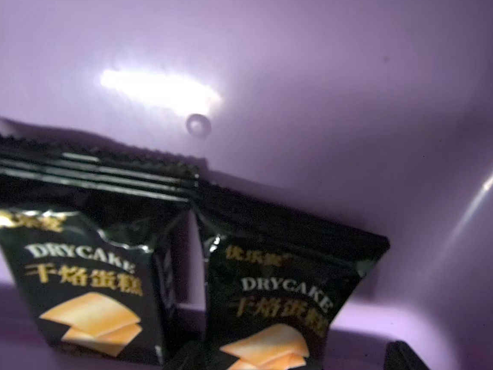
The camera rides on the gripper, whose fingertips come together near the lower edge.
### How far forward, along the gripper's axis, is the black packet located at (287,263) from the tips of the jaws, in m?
around 0.008 m

